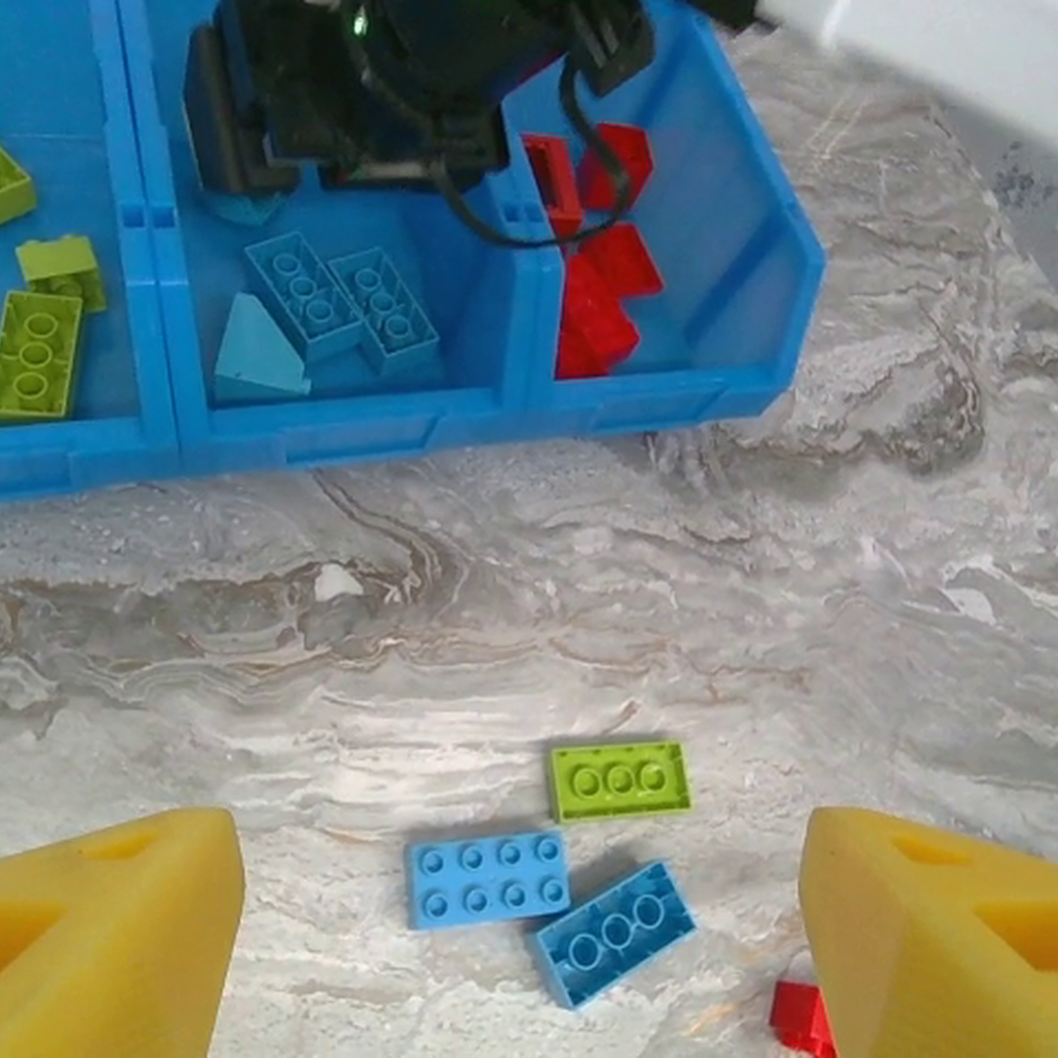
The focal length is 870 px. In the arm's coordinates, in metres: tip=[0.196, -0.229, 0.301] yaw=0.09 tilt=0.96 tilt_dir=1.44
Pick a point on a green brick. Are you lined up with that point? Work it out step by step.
Green brick: pixel (620, 781)
Where the gripper would land if lowered straight down: (307, 945)
Error right in the picture: about 0.132 m
Error up in the picture: about 0.067 m
Picture right, in the arm's axes = (cos(yaw), sin(yaw)) = (cos(0.09), sin(0.09)) = (0.996, 0.090)
Picture up, in the arm's axes = (-sin(yaw), cos(yaw)) = (-0.090, 0.996)
Move = error right * picture right + error up * picture up = 0.132 * (0.996, 0.090) + 0.067 * (-0.090, 0.996) = (0.125, 0.079) m
New position = tip + move = (0.196, -0.229) + (0.125, 0.079) = (0.321, -0.150) m
Distance to move = sqrt(0.125^2 + 0.079^2) = 0.148 m
Lined up (within 0.02 m)? 0.148 >= 0.02, so no
